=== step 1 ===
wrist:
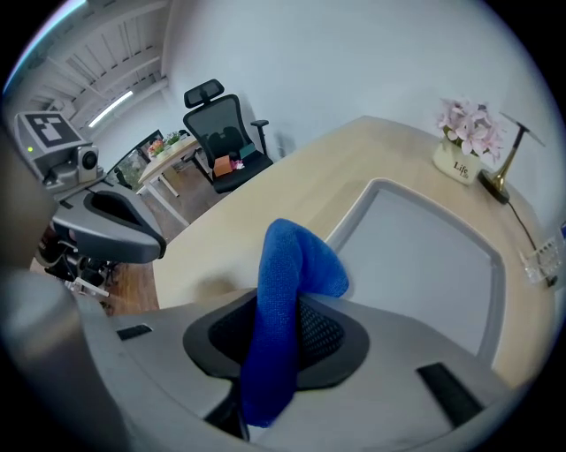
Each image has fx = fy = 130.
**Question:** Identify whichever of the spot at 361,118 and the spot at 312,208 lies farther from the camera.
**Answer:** The spot at 361,118

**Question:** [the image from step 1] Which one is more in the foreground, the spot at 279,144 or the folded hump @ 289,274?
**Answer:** The folded hump @ 289,274

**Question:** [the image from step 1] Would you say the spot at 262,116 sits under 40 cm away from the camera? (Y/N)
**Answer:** N

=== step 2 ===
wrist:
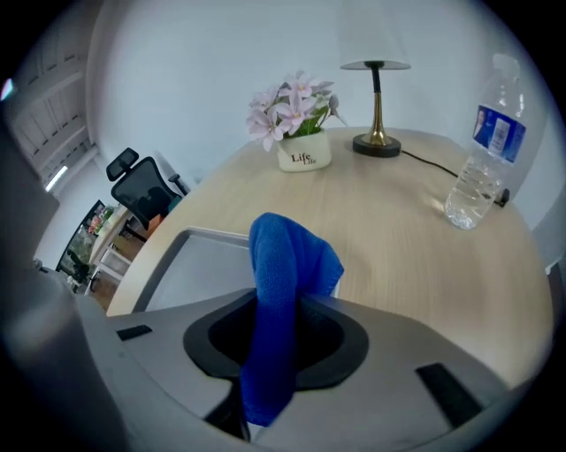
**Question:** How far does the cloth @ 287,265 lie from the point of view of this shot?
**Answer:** ~9.7 cm

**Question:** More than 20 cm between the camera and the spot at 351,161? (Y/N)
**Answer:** Y

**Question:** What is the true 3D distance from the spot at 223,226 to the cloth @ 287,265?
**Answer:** ~18.2 cm

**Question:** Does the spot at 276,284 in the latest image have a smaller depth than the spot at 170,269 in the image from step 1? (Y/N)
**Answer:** Y

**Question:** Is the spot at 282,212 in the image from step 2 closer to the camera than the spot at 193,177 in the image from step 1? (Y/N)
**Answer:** Y

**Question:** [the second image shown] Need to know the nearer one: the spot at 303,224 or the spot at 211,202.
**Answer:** The spot at 303,224

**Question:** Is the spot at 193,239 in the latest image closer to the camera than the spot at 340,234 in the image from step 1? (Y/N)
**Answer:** N

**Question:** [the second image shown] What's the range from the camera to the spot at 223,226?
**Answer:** ~23.8 cm

